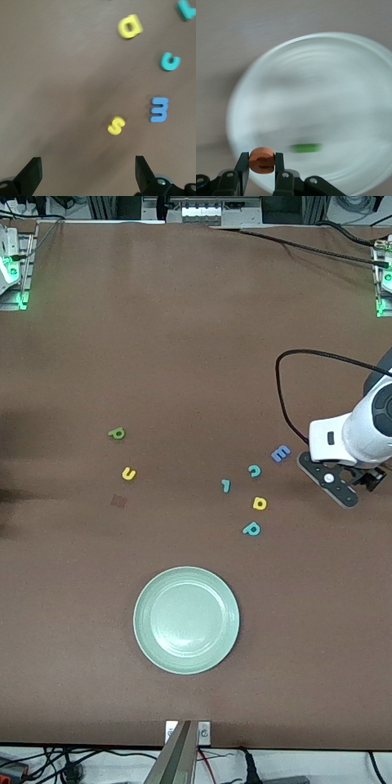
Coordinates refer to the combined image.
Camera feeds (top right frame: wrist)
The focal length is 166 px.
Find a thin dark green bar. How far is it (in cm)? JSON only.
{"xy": [306, 148], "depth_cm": 20.3}
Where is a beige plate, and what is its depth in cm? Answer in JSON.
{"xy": [328, 85], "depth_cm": 18.8}
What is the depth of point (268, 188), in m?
0.204
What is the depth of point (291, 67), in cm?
18.3
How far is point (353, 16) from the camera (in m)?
0.171
